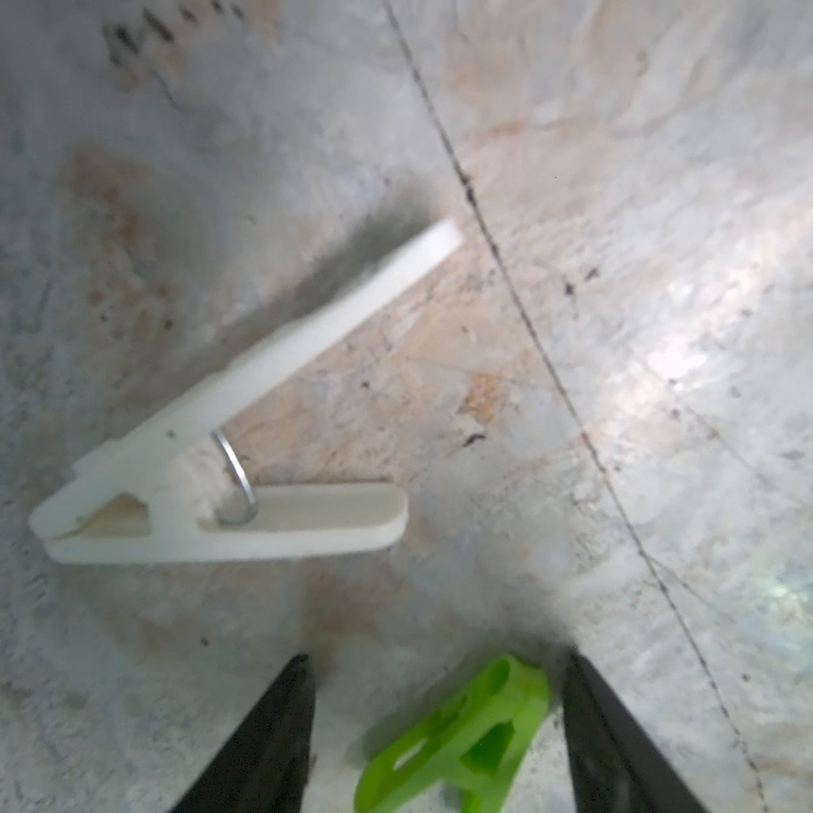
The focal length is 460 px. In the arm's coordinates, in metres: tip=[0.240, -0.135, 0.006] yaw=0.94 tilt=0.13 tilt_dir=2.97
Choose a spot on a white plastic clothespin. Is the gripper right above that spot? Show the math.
White plastic clothespin: at (116, 517)
Where the gripper would land: (431, 669)
Error right in the picture: about -0.051 m
Error up in the picture: about 0.041 m
Picture right, in the arm's axes = (cos(yaw), sin(yaw)) = (cos(0.94), sin(0.94)) = (0.590, 0.808)
Picture up, in the arm's axes = (-sin(yaw), cos(yaw)) = (-0.808, 0.590)
Move = error right * picture right + error up * picture up = -0.051 * (0.590, 0.808) + 0.041 * (-0.808, 0.590) = (-0.063, -0.017) m
Goal = tip + move = (0.240, -0.135) + (-0.063, -0.017) = (0.177, -0.152) m
Distance to move = sqrt((-0.063)^2 + (-0.017)^2) = 0.065 m
Lined up (within 0.02 m)? 0.065 >= 0.02, so no
